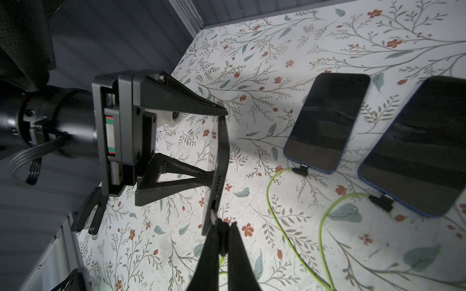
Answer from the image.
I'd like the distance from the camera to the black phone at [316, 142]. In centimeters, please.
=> Around 23.0 cm.
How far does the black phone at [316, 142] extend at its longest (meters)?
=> I'd say 0.147 m.
